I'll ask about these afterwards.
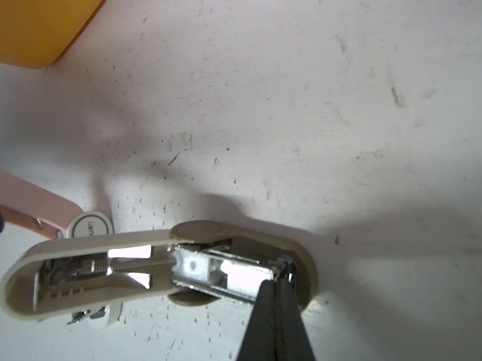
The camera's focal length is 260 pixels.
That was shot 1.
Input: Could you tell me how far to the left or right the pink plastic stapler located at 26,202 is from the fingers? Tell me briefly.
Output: Roughly 13.4 cm to the left.
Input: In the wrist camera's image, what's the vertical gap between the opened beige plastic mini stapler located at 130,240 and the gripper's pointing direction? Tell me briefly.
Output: Offset is 0.7 cm up.
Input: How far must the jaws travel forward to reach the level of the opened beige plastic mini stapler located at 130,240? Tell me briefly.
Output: Around 1.6 cm to go.
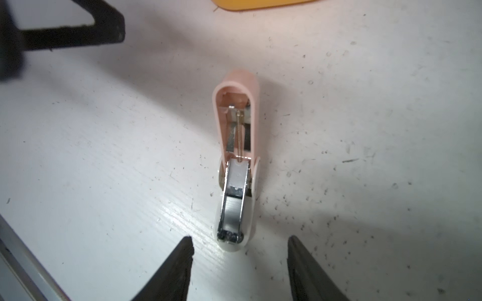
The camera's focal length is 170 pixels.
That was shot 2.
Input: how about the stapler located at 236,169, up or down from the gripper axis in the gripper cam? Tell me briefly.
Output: Direction: up.
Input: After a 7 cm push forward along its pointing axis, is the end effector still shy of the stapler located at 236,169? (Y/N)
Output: N.
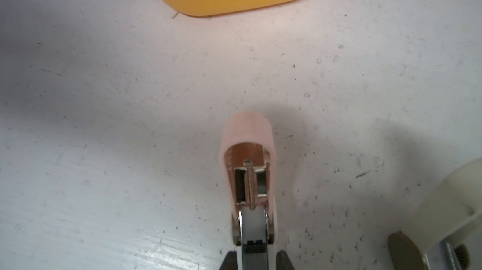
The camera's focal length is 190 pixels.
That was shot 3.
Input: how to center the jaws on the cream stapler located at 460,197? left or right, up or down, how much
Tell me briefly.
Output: Roughly 8.3 cm to the right and 3.9 cm up.
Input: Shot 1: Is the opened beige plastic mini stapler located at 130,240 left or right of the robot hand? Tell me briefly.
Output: Hmm, left.
